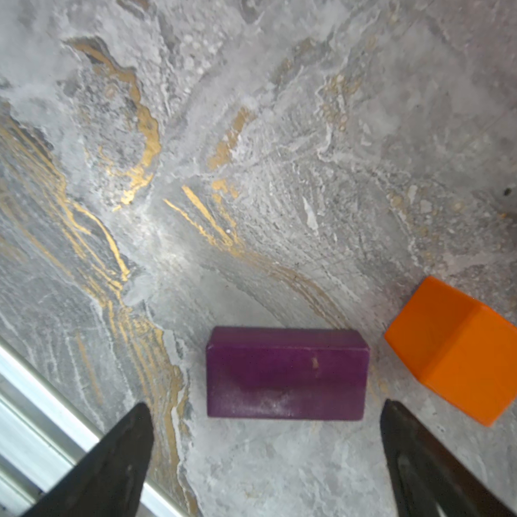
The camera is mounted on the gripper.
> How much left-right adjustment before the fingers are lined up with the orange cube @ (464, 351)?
2.3 inches to the right
